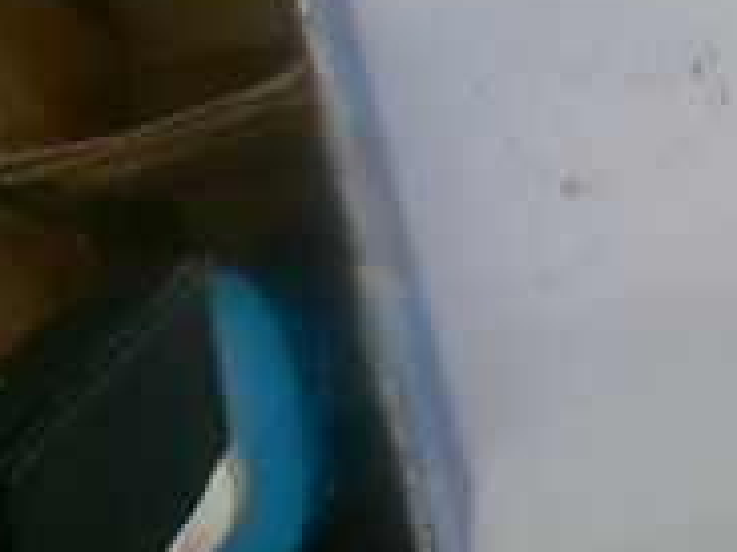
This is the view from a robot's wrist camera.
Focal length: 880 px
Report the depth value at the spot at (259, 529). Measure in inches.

About 8.6 inches.

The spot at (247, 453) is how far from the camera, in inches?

About 8.5 inches.

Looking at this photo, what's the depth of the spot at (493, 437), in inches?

About 15.1 inches.

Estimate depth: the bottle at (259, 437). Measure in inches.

About 8.7 inches.

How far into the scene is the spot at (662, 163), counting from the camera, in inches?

About 14.4 inches.

